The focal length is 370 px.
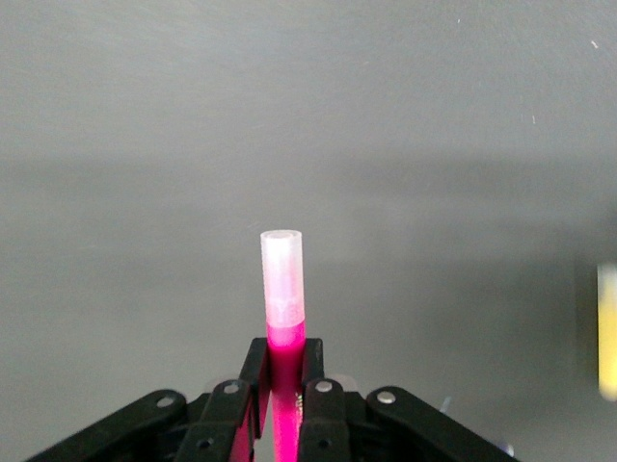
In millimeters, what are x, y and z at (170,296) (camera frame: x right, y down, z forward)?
(-137, 60, 361)

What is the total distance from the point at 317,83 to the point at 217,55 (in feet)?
0.254

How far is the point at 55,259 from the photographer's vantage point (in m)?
0.354

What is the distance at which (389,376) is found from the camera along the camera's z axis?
14.88 inches

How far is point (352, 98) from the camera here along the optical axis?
28.1 centimetres

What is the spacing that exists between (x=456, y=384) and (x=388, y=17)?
0.338m

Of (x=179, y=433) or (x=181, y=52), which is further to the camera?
(x=181, y=52)

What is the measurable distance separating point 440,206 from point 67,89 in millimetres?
314

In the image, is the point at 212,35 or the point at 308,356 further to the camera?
the point at 212,35

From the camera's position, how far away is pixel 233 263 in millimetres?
342

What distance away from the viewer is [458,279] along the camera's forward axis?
33.1 centimetres

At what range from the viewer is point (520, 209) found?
303 mm

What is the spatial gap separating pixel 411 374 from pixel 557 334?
14.1 centimetres

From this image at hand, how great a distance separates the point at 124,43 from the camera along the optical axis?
27.8 centimetres

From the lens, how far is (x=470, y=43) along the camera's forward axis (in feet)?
0.858

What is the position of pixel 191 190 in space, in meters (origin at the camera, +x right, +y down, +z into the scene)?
(-0.102, -0.038, 0.318)

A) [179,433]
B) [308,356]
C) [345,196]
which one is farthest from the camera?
[345,196]

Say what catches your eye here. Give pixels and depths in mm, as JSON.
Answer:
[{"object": "slim pink marker", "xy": [283, 308], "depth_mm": 147}]
